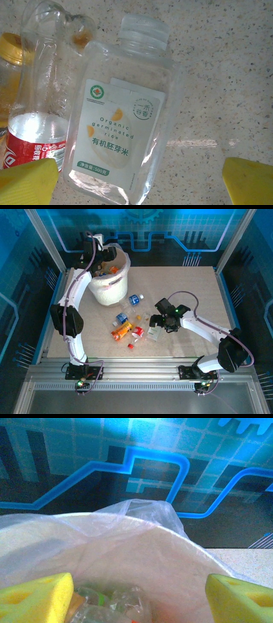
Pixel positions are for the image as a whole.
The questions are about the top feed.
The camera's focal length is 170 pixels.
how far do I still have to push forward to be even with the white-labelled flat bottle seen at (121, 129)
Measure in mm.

About 44 millimetres, forward only.

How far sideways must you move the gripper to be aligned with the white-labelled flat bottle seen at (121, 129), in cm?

Looks like 1.4 centimetres to the left.

